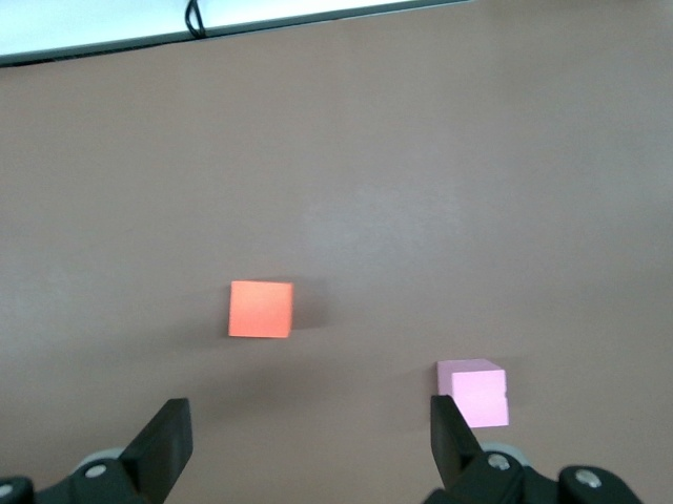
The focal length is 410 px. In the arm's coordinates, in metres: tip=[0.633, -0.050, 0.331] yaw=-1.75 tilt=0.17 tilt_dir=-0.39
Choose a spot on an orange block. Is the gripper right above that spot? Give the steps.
Orange block: at (260, 309)
Going straight down, the gripper lands at: (318, 317)
Offset right in the image: about -0.062 m
Offset up in the image: about 0.016 m
Image right, in the arm's axes = (cos(yaw), sin(yaw)) = (cos(-1.75), sin(-1.75)) = (-0.178, -0.984)
Image up, in the arm's axes = (-sin(yaw), cos(yaw)) = (0.984, -0.178)
Move = offset right * image right + offset up * image up = -0.062 * (-0.178, -0.984) + 0.016 * (0.984, -0.178) = (0.027, 0.058) m
Goal = tip + move = (0.633, -0.050) + (0.027, 0.058) = (0.660, 0.008) m
Distance to move = sqrt(0.027^2 + 0.058^2) = 0.064 m
Lined up (within 0.02 m)? 0.064 >= 0.02, so no
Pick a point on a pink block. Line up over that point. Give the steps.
Pink block: at (475, 382)
Going straight down, the gripper lands at: (318, 317)
Offset right in the image: about 0.172 m
Offset up in the image: about -0.069 m
Image right, in the arm's axes = (cos(yaw), sin(yaw)) = (cos(-1.75), sin(-1.75)) = (-0.178, -0.984)
Image up, in the arm's axes = (-sin(yaw), cos(yaw)) = (0.984, -0.178)
Move = offset right * image right + offset up * image up = 0.172 * (-0.178, -0.984) + (-0.069) * (0.984, -0.178) = (-0.099, -0.157) m
Goal = tip + move = (0.633, -0.050) + (-0.099, -0.157) = (0.534, -0.207) m
Distance to move = sqrt((-0.099)^2 + (-0.157)^2) = 0.186 m
Already lined up (within 0.02 m)? 0.186 >= 0.02, so no
